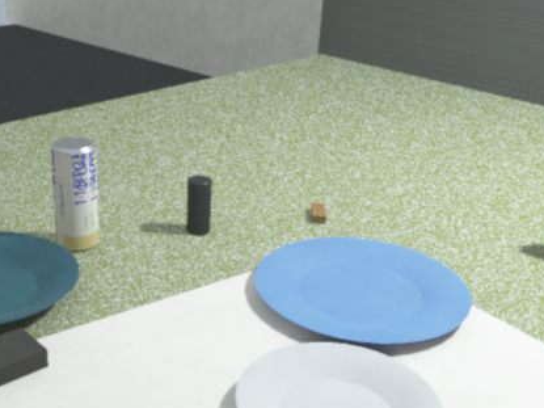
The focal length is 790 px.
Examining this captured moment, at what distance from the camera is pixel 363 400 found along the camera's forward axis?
727 mm

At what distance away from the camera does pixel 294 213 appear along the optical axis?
1118 millimetres

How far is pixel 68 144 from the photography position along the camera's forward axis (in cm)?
92.4

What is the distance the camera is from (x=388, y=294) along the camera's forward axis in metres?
0.913

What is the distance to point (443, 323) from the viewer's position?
2.776ft

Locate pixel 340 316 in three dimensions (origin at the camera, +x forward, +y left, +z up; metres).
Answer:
(0.860, -0.074, -0.122)

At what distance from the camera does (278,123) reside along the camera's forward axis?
1496mm

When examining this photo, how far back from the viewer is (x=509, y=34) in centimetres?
173.5

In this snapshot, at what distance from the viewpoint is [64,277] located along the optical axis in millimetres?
870

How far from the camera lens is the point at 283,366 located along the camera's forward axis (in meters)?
0.751

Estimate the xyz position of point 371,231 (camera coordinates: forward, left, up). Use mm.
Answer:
(1079, -134, -38)
